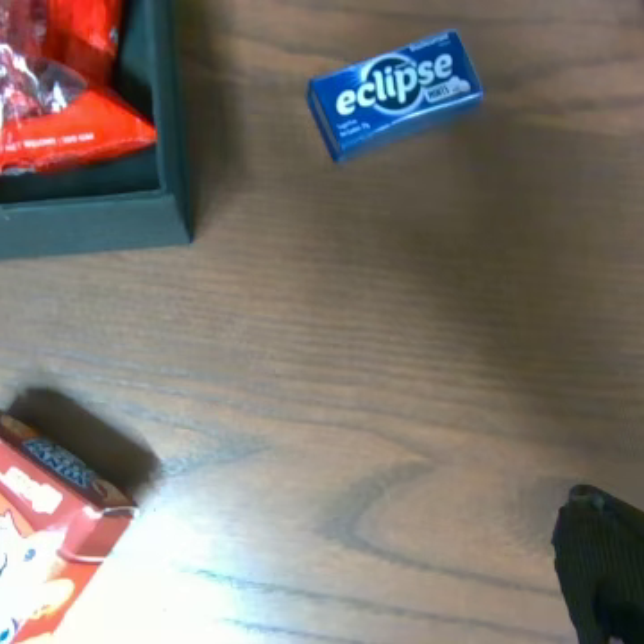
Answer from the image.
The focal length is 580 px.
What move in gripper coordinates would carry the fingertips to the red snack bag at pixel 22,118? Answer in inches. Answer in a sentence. The gripper should go 4.0 inches to the left, 1.9 inches up and 6.8 inches forward.
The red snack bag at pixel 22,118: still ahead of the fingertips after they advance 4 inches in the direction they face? yes
